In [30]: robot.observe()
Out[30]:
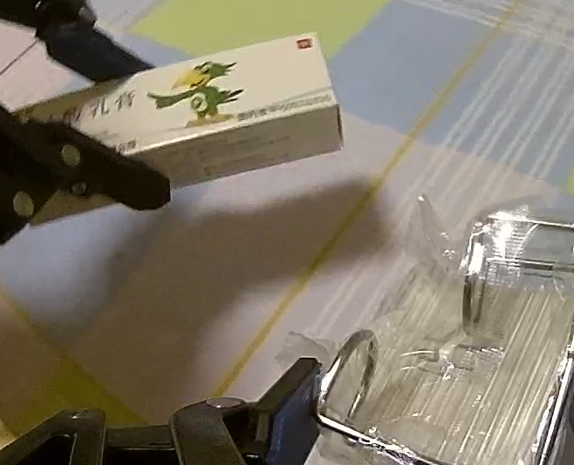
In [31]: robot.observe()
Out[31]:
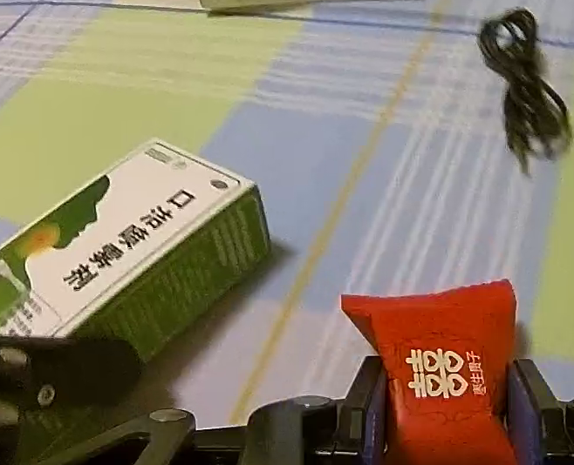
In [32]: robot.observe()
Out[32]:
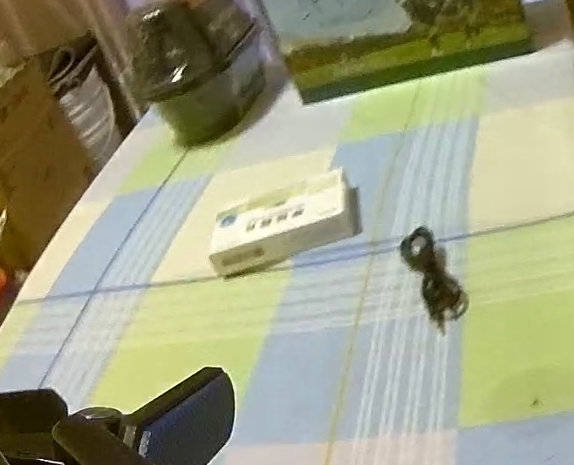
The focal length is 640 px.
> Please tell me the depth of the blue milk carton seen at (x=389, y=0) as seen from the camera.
About 65.7 cm
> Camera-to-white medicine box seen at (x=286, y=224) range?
About 53.0 cm
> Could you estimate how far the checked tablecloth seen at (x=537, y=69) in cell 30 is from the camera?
About 31.4 cm
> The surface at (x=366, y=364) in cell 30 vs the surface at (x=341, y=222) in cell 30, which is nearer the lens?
The surface at (x=366, y=364) in cell 30
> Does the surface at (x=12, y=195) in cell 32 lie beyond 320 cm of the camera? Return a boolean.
False
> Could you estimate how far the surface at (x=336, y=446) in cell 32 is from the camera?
About 36.5 cm
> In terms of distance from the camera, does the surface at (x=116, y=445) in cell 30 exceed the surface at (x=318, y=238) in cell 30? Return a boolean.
False
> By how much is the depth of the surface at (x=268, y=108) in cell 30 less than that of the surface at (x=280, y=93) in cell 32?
60.5 cm
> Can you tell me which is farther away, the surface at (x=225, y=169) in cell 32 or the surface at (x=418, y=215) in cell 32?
The surface at (x=225, y=169) in cell 32
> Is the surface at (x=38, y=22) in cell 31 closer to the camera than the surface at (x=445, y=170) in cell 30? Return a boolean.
False
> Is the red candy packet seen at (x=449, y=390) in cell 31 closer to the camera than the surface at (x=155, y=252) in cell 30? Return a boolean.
True
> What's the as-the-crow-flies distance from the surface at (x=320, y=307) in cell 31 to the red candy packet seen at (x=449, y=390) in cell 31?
About 8.7 cm
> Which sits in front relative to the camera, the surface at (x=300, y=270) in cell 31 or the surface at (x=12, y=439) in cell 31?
The surface at (x=12, y=439) in cell 31
